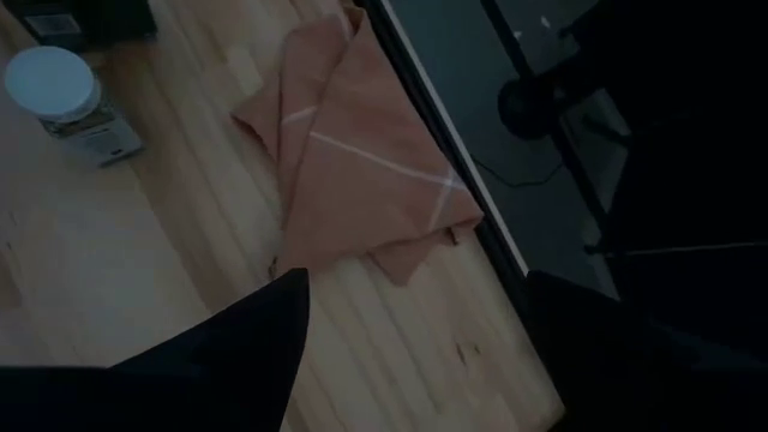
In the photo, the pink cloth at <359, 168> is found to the left of the gripper.
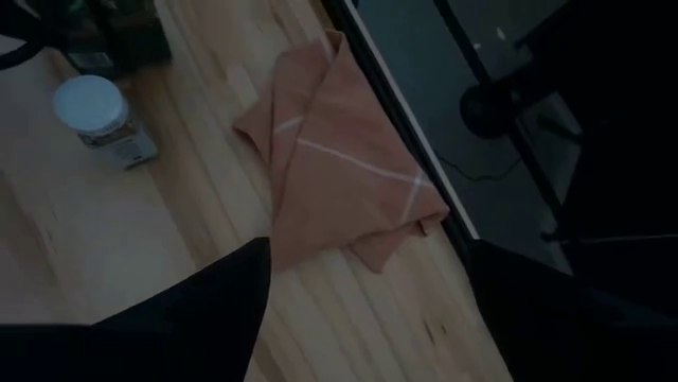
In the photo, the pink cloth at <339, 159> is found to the left of the gripper.
